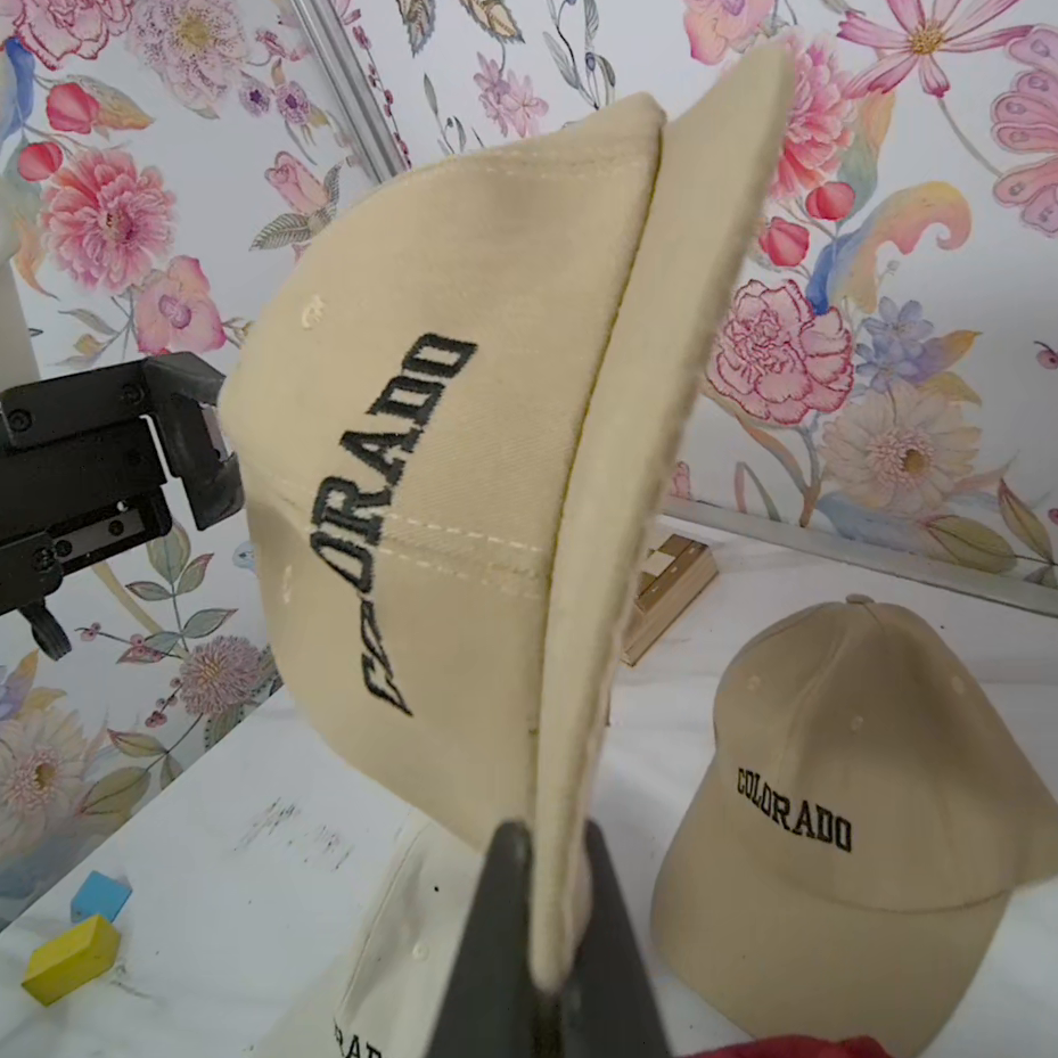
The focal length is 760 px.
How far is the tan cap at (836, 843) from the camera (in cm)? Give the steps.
Actual size ≈ 21.6 cm
Edge pixels: (707, 1000), (973, 678)
Size in the image = √((973 − 707)² + (1000 − 678)²) = 418 px
Depth = focal length × actual size ÷ size in the image = 760 × 21.6 ÷ 418 = 39.3 cm
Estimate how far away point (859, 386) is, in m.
0.60
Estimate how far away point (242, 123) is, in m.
0.83
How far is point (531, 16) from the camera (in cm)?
65.7
